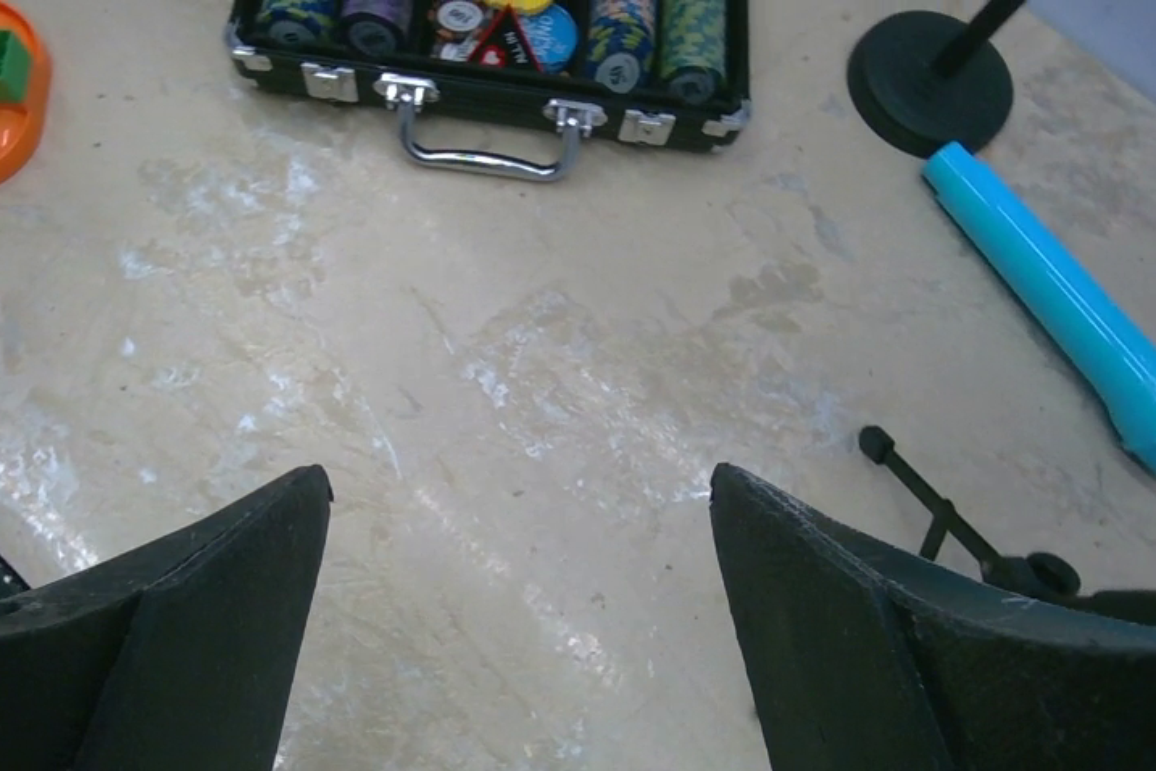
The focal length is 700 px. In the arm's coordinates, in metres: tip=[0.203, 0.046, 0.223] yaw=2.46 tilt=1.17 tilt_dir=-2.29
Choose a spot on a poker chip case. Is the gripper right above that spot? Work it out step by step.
Poker chip case: pixel (403, 81)
Spot straight below the gripper: (482, 597)
Gap right in the picture: about -0.050 m
Gap up in the picture: about 0.267 m
Picture right, in the arm's axes = (cos(yaw), sin(yaw)) = (cos(2.46), sin(2.46)) = (-0.777, 0.630)
Picture up, in the arm's axes = (-sin(yaw), cos(yaw)) = (-0.630, -0.777)
Move = gap right * picture right + gap up * picture up = -0.050 * (-0.777, 0.630) + 0.267 * (-0.630, -0.777) = (-0.129, -0.239) m
Goal = tip + move = (0.203, 0.046) + (-0.129, -0.239) = (0.074, -0.193) m
Distance to move = sqrt((-0.129)^2 + (-0.239)^2) = 0.272 m
Lined up (within 0.02 m)? 0.272 >= 0.02, so no
